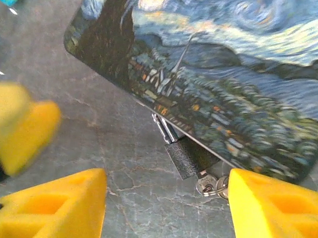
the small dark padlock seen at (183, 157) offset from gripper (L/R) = 1.2 centimeters right.
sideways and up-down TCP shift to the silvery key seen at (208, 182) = 3.1 centimeters right, 6.6 centimeters down.
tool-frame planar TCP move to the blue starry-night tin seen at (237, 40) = 3.3 centimeters right, 4.6 centimeters up.
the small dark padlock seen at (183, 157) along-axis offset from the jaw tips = 6.9 centimeters.
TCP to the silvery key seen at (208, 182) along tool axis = 6.0 centimeters.
